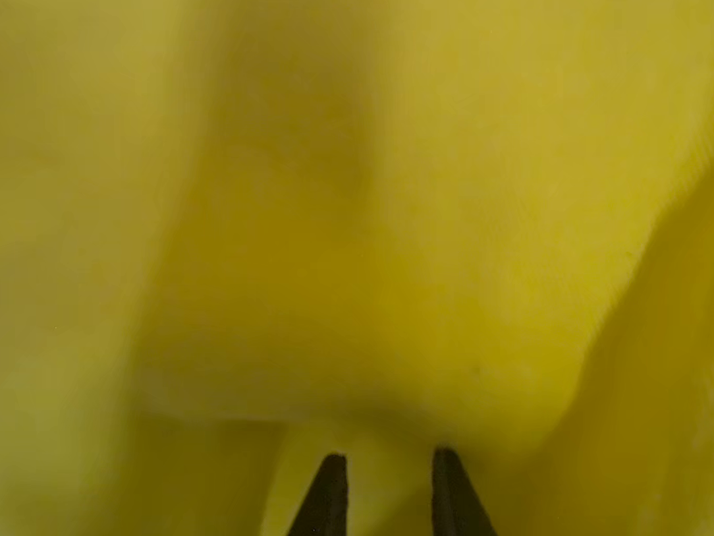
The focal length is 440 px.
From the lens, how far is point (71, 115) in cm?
11.6

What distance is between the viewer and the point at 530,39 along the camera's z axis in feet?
0.281

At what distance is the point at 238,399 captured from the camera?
112 mm

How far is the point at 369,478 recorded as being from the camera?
0.344 feet

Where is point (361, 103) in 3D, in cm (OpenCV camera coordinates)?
(0.2, -3.5, 9.7)

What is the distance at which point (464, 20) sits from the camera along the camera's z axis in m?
0.089

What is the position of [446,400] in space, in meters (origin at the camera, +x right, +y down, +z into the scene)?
(0.020, 0.026, 0.097)

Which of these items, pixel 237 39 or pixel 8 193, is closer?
pixel 237 39

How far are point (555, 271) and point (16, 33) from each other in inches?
5.66

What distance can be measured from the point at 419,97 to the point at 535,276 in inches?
1.71

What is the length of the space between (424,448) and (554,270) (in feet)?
0.152

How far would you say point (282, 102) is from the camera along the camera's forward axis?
10.2 centimetres

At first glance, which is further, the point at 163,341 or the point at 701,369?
the point at 163,341

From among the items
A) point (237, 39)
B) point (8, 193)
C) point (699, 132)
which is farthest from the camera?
point (8, 193)

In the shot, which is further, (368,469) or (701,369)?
(368,469)

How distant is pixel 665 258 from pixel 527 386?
0.037 m

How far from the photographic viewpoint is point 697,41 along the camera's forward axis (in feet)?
0.255

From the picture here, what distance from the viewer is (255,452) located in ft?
0.370

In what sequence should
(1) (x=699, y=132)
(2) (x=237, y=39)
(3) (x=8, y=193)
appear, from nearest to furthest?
(1) (x=699, y=132)
(2) (x=237, y=39)
(3) (x=8, y=193)

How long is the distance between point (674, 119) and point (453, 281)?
53 millimetres

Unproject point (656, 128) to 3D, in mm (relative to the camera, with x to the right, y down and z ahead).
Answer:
(60, -26, 81)

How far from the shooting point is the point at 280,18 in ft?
0.326

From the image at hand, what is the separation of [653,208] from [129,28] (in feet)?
0.413
